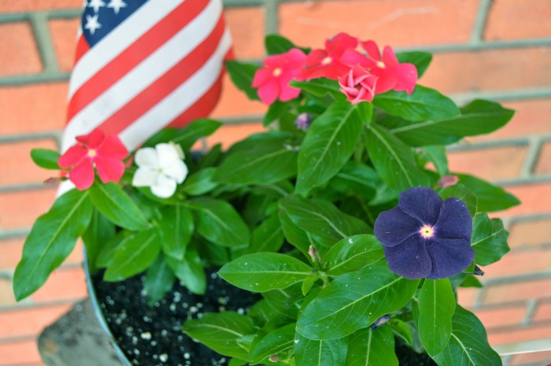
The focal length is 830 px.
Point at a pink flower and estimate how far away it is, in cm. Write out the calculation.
Position in the image: (94, 157)
Edges: (61, 168), (126, 149)
Apparent size = √((126 − 61)² + (168 − 149)²) = 68 px
Real size ≈ 3.7 cm
Depth = focal length × real size / apparent size = 830 × 3.7 / 68 = 45.2 cm
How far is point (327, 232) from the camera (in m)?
0.429
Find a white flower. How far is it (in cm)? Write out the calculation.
Position in the image: (160, 168)
Edges: (144, 186), (179, 147)
Apparent size = √((179 − 144)² + (186 − 147)²) = 52 px
Real size ≈ 3.0 cm
Depth = focal length × real size / apparent size = 830 × 3.0 / 52 = 47.9 cm
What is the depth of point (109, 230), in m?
0.515
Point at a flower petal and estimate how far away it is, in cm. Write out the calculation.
Position in the image: (409, 258)
Edges: (382, 249), (431, 264)
Apparent size = √((431 − 382)² + (264 − 249)²) = 51 px
Real size ≈ 2.3 cm
Depth = focal length × real size / apparent size = 830 × 2.3 / 51 = 37.4 cm
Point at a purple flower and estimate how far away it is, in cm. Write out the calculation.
Position in the image: (426, 235)
Edges: (377, 219), (474, 251)
Apparent size = √((474 − 377)² + (251 − 219)²) = 102 px
Real size ≈ 4.7 cm
Depth = focal length × real size / apparent size = 830 × 4.7 / 102 = 38.2 cm
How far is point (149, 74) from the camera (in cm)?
50.3
